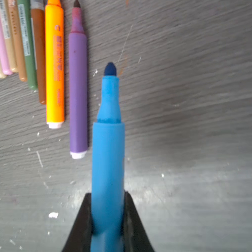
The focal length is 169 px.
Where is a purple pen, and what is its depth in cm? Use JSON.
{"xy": [78, 88], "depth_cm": 14.0}
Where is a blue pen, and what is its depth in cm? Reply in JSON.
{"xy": [108, 148], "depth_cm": 7.0}
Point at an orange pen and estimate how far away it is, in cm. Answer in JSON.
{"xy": [55, 57], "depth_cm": 14.3}
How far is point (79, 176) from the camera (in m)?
0.162
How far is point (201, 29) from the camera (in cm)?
11.6
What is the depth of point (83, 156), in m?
0.159
